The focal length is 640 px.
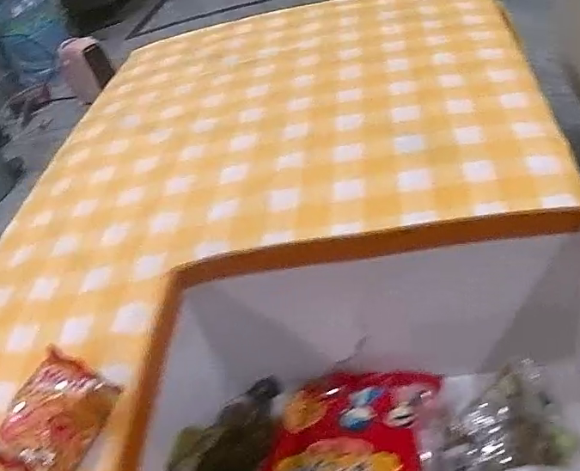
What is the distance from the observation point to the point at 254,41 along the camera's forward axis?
0.942 m

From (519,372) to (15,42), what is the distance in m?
2.690

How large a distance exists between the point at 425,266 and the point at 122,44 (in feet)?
8.788

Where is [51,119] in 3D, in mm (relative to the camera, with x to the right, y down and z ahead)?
(-845, -445, 2193)

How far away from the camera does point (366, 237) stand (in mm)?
313

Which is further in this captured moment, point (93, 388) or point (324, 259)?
point (93, 388)

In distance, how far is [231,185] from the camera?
0.619m

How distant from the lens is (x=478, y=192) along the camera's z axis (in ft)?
1.680

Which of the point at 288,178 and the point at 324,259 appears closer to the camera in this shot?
the point at 324,259

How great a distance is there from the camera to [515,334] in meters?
0.345

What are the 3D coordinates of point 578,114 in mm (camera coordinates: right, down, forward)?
(644, -301, 1351)

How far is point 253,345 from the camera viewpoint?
0.363m

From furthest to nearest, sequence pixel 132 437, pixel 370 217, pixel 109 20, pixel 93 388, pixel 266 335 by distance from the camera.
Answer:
1. pixel 109 20
2. pixel 370 217
3. pixel 93 388
4. pixel 266 335
5. pixel 132 437

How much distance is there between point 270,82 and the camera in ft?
2.610

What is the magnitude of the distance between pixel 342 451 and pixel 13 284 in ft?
1.370

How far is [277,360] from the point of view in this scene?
36.9 cm

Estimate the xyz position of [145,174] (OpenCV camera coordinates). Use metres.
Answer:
(-0.156, -0.070, 0.692)

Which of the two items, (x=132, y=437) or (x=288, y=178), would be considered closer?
(x=132, y=437)

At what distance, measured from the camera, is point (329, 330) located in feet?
1.155

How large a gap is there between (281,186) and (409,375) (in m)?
0.273

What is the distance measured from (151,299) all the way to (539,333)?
303mm

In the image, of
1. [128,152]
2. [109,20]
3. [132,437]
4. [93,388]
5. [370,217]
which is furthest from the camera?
[109,20]

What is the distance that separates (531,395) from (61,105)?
2.264 m
